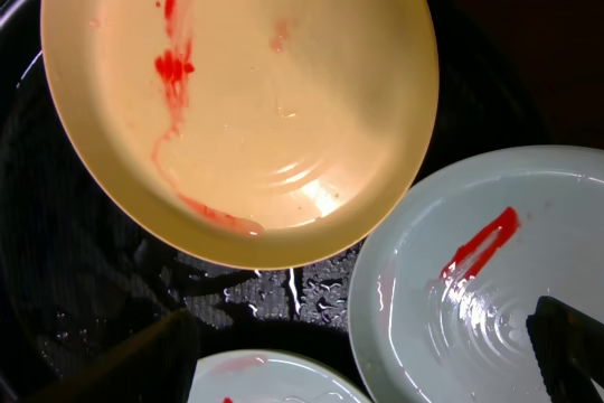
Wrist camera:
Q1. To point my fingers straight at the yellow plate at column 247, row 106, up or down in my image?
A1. up

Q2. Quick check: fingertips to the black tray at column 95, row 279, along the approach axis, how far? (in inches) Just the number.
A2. 4.6

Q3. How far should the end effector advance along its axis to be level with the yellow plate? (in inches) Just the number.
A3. 4.5

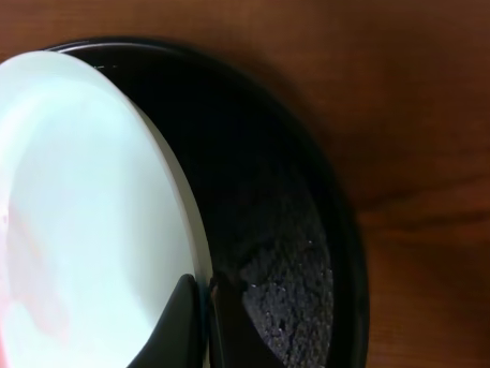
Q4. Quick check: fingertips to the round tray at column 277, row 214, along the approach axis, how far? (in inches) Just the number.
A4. 5.4

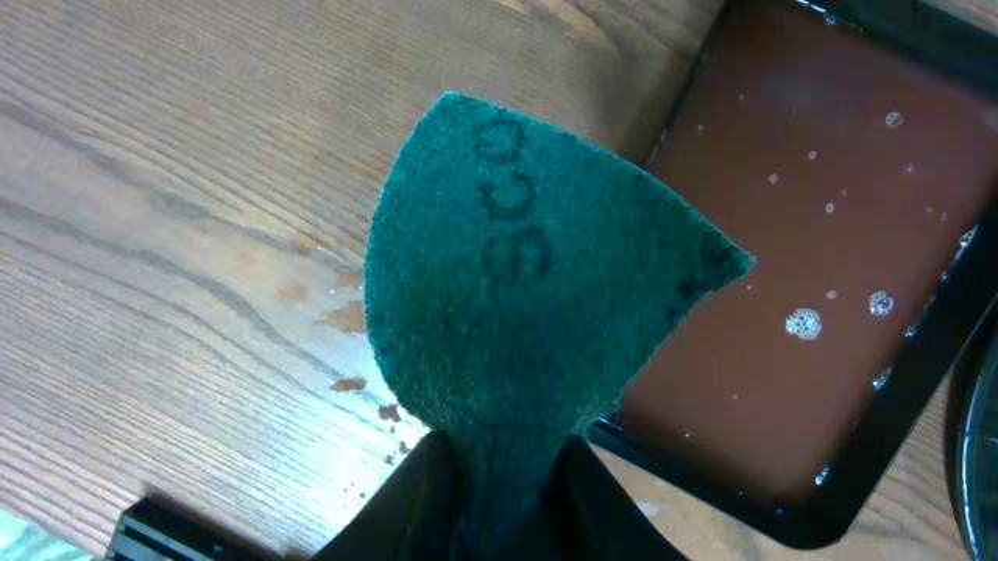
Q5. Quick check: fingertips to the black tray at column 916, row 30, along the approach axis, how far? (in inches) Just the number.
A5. 8.8

